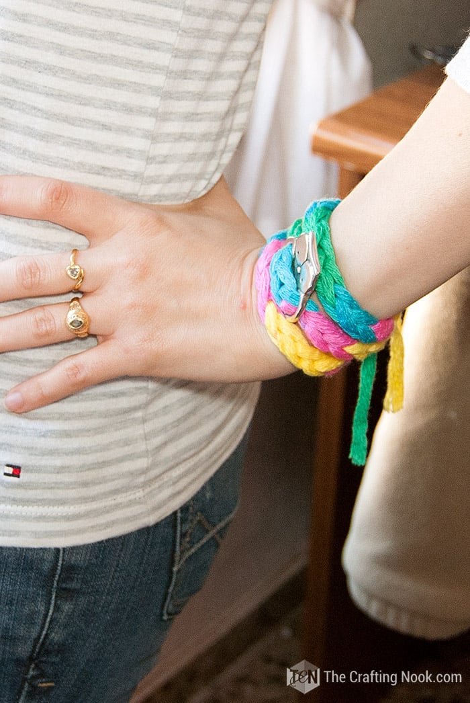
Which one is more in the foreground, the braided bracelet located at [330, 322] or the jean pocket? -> The braided bracelet is nearer.
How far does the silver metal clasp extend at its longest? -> I'd say 3.5 cm.
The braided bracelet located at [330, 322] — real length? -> I'd put the braided bracelet located at [330, 322] at 9.5 cm.
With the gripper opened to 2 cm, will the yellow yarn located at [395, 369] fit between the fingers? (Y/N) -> Y
